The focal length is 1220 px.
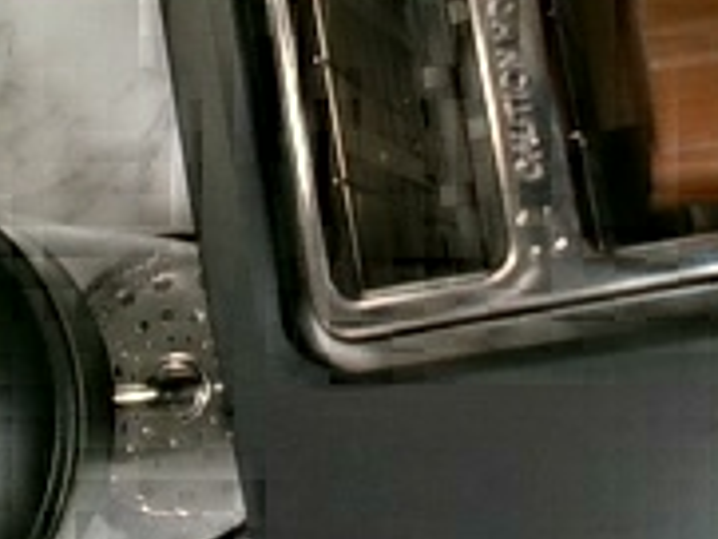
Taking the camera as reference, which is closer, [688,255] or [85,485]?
[688,255]

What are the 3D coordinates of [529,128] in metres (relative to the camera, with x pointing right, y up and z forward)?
(0.031, 0.026, 0.222)

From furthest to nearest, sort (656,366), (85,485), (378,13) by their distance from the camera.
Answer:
(378,13), (85,485), (656,366)

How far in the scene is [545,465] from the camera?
21.8 centimetres

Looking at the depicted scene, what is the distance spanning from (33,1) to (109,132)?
0.06 m

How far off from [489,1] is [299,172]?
4.9 centimetres

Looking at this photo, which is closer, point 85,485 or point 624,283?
point 624,283

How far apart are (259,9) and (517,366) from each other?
8.4cm

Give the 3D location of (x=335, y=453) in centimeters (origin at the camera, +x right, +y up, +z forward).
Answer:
(-0.4, -3.4, 22.9)

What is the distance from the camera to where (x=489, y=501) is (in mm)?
221

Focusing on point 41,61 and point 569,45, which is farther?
point 41,61

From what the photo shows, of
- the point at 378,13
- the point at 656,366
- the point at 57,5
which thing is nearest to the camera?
the point at 656,366

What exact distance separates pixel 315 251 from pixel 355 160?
1.37 inches

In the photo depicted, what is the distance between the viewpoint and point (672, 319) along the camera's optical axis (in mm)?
214

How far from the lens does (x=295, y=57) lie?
0.780 feet

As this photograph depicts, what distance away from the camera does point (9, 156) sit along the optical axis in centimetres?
46.4

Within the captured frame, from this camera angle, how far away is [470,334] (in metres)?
0.23

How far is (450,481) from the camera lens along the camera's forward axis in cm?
22.3

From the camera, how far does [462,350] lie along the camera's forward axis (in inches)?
8.96

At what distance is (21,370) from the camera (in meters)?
0.24

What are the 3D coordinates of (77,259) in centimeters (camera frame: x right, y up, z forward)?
(-6.4, 0.2, 28.4)

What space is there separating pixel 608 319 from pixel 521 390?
2.0 cm

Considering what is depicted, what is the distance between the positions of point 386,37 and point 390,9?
0.056ft
